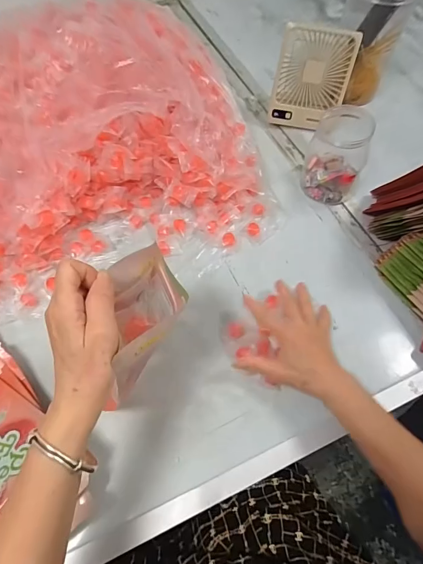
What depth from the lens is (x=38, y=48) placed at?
54.7cm

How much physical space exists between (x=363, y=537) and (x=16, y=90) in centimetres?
122.0

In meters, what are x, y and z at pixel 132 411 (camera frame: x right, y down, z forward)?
(-0.099, 0.163, 0.435)

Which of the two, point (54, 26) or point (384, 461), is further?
point (54, 26)

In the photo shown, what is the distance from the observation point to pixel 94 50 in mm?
544

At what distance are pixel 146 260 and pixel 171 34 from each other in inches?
19.08

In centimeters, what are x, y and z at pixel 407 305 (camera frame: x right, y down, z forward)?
(28.5, 3.4, 50.0)

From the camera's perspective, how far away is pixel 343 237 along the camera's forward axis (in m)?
0.569

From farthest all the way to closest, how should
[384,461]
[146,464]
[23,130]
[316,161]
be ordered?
1. [316,161]
2. [23,130]
3. [146,464]
4. [384,461]

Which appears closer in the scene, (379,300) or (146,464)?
(146,464)

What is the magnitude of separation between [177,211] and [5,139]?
27.6 cm

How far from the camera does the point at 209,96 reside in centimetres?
58.9

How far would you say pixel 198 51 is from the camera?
0.600 meters

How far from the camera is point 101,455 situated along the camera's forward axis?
418mm

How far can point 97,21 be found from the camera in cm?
59.0

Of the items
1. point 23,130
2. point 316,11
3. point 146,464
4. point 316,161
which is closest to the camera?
point 146,464

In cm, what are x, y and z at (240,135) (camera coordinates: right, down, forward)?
(4.9, -24.5, 57.7)

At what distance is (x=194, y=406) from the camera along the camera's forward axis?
1.435ft

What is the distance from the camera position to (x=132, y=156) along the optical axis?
0.551 meters

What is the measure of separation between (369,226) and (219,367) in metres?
0.342

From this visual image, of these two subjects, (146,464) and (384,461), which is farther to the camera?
(146,464)

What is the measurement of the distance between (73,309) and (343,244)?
1.453ft

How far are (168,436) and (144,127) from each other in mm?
483
